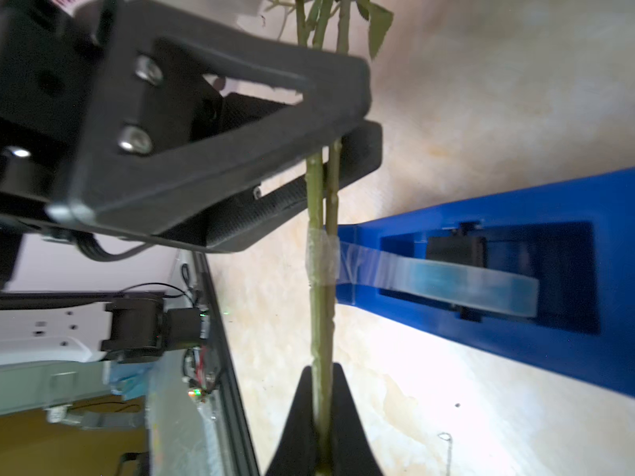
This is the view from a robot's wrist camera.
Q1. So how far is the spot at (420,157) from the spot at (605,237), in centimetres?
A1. about 13.2 centimetres

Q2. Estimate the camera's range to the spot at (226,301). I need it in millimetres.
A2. about 446 millimetres

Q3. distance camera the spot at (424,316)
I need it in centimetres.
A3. about 12.2 centimetres

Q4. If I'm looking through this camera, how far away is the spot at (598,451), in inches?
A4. about 4.5 inches

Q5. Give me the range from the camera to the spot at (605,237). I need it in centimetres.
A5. about 7.4 centimetres

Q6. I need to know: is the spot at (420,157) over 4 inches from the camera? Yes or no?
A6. yes

